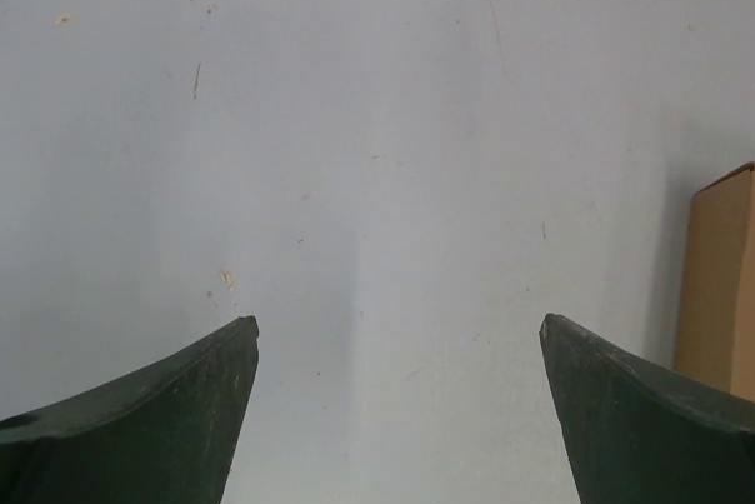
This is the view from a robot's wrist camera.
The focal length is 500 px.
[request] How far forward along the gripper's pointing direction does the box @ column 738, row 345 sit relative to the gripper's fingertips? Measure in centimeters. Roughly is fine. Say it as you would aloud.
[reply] four centimetres
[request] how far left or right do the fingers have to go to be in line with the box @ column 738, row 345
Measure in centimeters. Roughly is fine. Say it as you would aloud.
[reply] right eighteen centimetres
